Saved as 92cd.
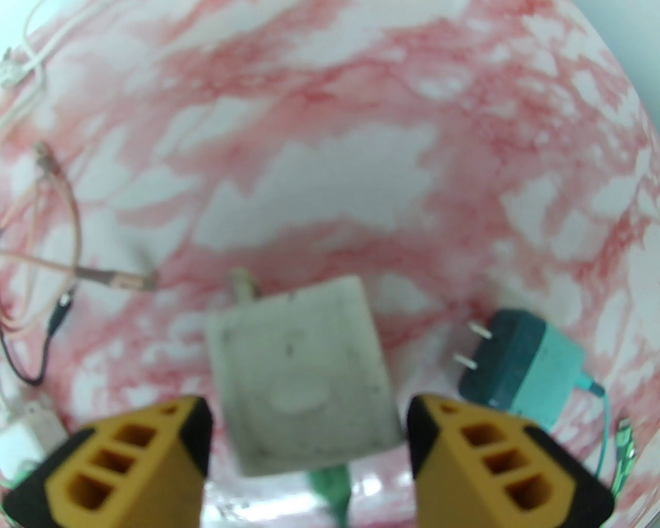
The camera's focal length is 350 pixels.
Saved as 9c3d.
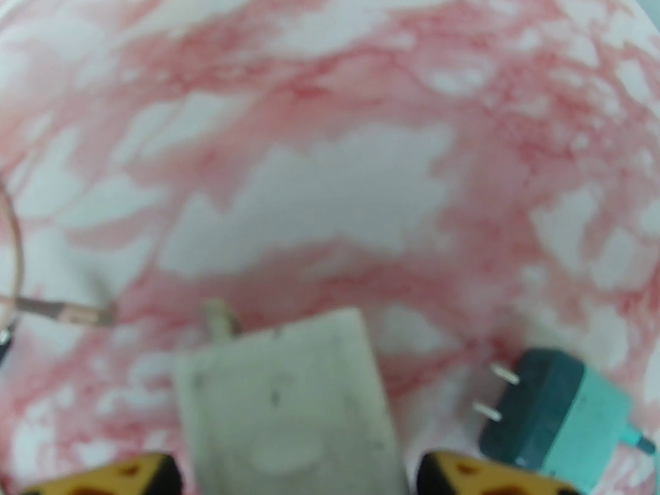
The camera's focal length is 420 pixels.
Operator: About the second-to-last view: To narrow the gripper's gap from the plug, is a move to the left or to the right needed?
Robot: right
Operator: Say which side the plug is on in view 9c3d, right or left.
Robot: right
